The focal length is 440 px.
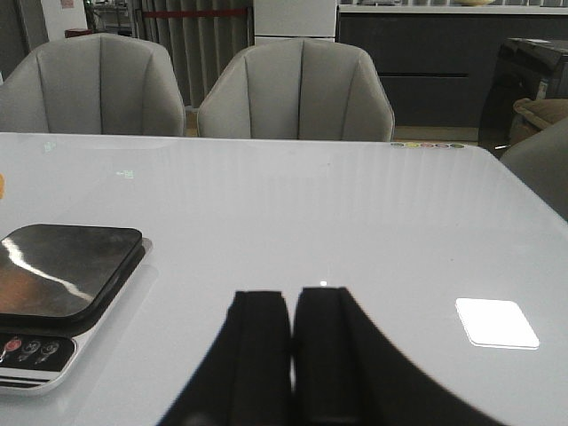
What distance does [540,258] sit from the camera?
491mm

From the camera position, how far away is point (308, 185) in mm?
672

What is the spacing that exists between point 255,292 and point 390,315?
31.1cm

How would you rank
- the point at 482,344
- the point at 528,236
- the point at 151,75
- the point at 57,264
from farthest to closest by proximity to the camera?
1. the point at 151,75
2. the point at 528,236
3. the point at 57,264
4. the point at 482,344

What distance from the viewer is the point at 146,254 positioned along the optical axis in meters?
0.451

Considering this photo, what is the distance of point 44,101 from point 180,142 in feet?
1.709

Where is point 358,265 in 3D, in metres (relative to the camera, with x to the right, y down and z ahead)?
(0.083, 0.068, 0.473)

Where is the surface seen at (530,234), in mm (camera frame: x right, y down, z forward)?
(304, 39, 538)

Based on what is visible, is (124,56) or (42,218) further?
(124,56)

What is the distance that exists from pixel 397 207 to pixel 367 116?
492 mm

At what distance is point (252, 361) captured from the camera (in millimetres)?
84

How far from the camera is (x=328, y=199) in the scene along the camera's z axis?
0.628m

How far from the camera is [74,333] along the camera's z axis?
0.336 m

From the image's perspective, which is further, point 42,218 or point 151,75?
point 151,75

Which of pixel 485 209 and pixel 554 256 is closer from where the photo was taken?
pixel 554 256

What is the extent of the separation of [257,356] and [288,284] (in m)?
0.360

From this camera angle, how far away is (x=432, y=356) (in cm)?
35.6

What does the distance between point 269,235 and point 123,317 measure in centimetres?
19.8

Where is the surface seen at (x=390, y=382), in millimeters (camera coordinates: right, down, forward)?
(18, 30, 73)

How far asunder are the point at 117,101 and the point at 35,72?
0.207 meters

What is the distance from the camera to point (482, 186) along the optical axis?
671mm

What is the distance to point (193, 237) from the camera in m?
0.524

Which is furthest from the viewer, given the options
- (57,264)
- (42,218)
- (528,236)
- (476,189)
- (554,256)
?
(476,189)
